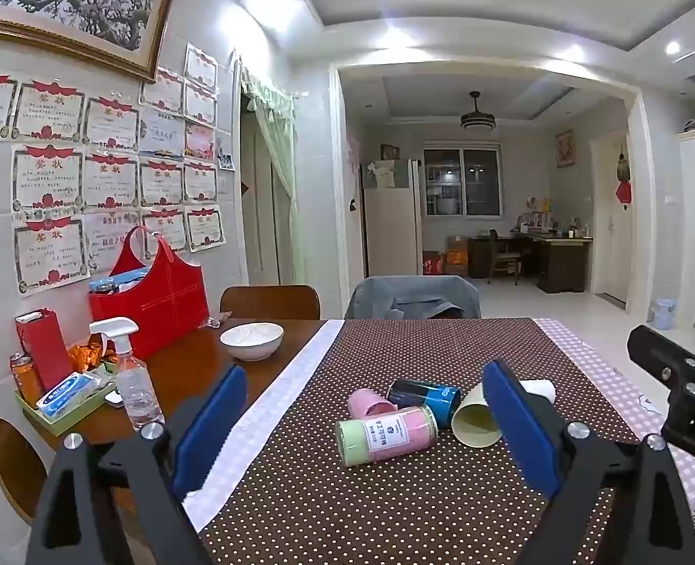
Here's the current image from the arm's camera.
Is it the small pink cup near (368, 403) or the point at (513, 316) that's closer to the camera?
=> The small pink cup near (368, 403).
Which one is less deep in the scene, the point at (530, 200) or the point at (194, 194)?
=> The point at (194, 194).
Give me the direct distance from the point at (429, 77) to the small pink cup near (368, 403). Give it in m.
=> ~3.70 metres.
